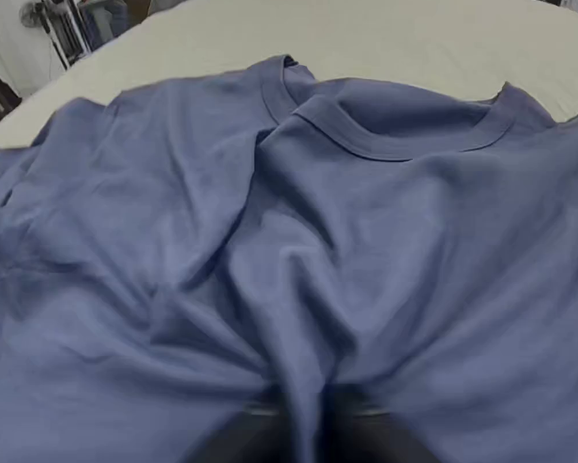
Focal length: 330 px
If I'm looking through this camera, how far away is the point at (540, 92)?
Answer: 21.7 centimetres
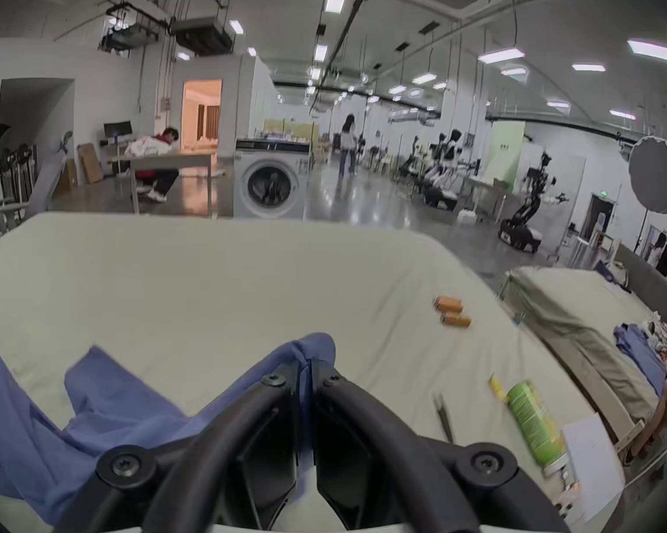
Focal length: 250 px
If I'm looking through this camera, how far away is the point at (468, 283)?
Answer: 70.5 centimetres
